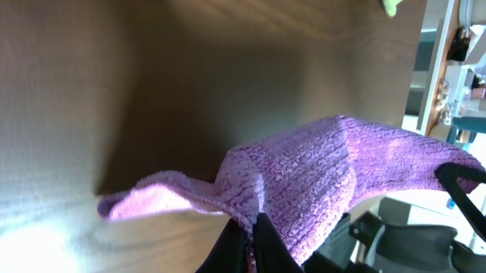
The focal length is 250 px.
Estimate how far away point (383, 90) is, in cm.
64.3
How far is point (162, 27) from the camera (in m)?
0.232
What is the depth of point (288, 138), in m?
0.170
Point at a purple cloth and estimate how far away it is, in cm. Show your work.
Pixel: (298, 177)
Edges: (273, 136), (311, 252)
Apparent size = √((311 - 273)² + (252 - 136)²) = 122 px
Physical size ≈ 7.4 cm
Distance = focal length · physical size / apparent size = 250 · 7.4 / 122 = 15.2 cm
